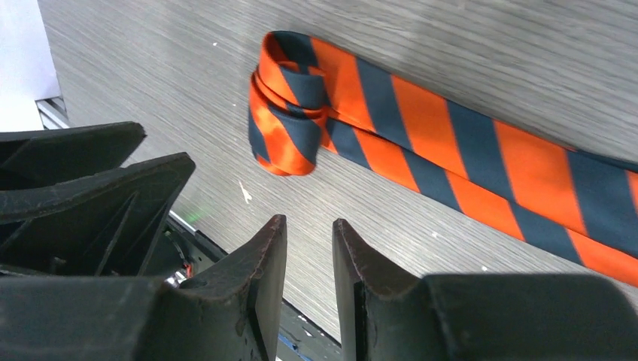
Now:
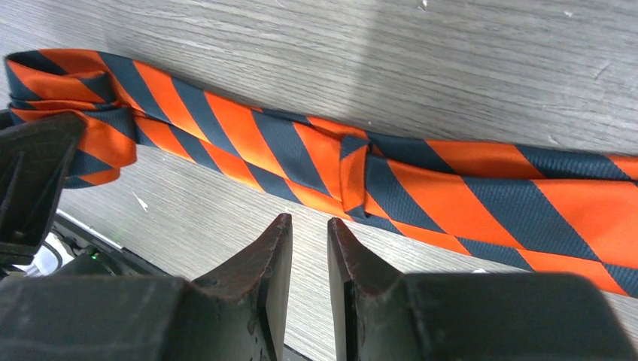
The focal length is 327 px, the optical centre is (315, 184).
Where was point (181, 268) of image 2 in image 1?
hidden
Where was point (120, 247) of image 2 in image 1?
[193, 230]
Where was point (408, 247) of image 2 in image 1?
hidden
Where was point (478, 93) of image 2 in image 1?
out of view
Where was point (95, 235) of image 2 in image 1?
[168, 212]
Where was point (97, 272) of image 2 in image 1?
[168, 250]
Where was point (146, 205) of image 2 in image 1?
[250, 197]
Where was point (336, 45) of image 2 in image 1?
[589, 94]
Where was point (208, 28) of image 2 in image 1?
[428, 47]
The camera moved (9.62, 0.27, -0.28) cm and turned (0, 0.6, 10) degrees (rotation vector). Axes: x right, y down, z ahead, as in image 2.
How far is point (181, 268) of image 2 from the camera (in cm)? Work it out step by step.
Match in image 1: hidden, so can't triangulate
Depth ~ 33.4 cm
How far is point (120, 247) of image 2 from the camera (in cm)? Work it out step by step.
Match in image 1: (193, 230)
Lens distortion: small
With the camera's turn undone = (193, 230) rotated by (0, -0.6, -10) degrees = (199, 251)
Shift in x = 199 - 120 = 79 px
Pixels from centre = 199 - 315 = -116 px
Depth = (focal length * move right - pixels from centre * move ahead) / shift = (327 * 9.62 - (-116) * (-0.28)) / 79 = (3145.74 - 32.48) / 79 = 3113.26 / 79 = 39.4 cm
